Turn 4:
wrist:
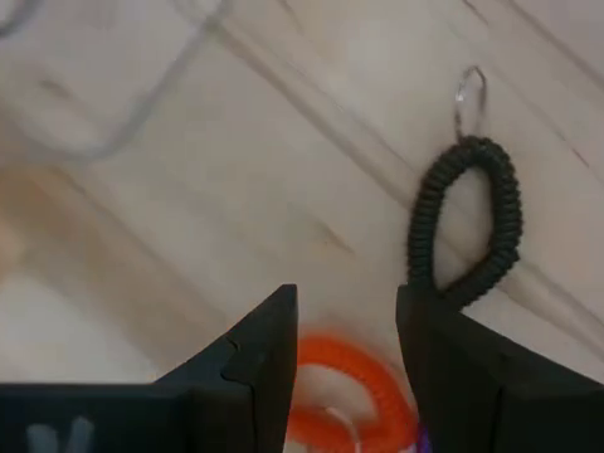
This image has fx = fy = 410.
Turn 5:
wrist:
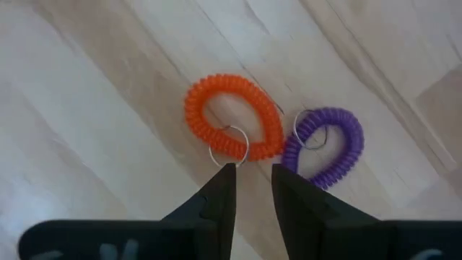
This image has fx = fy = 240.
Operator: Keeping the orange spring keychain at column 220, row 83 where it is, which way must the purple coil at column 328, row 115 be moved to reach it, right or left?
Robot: left
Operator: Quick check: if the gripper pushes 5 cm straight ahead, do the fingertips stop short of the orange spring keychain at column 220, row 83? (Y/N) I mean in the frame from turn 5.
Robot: N
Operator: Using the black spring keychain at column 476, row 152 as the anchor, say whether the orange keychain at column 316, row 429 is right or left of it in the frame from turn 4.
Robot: left
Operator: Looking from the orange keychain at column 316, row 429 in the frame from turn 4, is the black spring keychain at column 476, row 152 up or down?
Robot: up
